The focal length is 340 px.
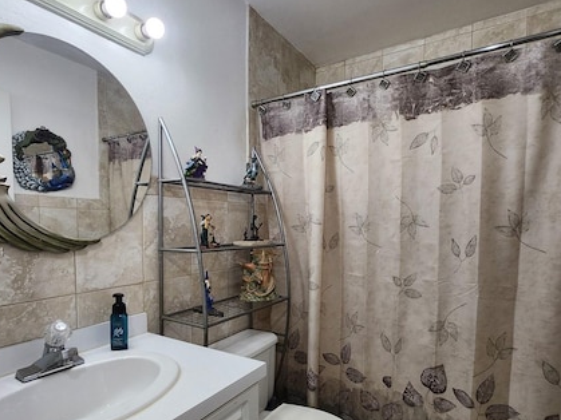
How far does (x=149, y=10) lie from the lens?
140 centimetres

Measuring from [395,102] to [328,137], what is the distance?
32 centimetres

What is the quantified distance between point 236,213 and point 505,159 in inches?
45.8

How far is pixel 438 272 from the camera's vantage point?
141cm

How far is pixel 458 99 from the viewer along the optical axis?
1.45m

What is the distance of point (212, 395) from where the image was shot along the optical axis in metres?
0.78

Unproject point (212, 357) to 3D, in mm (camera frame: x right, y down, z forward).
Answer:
(-219, 476, 1008)

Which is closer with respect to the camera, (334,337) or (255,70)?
(334,337)

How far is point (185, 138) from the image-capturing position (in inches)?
58.6

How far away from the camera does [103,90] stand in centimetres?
119

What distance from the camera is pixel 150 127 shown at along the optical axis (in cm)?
134

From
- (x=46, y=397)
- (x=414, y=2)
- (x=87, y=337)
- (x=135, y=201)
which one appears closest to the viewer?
(x=46, y=397)

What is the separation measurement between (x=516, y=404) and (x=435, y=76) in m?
1.34

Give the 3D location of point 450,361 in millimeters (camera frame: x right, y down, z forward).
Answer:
(701, 636, 1361)

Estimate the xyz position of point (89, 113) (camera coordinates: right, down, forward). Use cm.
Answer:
(-64, -32, 114)

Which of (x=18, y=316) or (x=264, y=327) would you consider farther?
(x=264, y=327)

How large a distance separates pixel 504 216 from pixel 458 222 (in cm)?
15

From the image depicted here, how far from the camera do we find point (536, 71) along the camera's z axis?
1340mm

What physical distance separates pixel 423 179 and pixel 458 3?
1.08m

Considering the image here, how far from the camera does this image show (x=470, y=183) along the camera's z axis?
139cm

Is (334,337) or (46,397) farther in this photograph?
(334,337)

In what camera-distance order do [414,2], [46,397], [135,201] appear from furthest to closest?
1. [414,2]
2. [135,201]
3. [46,397]

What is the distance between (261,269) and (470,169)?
38.2 inches
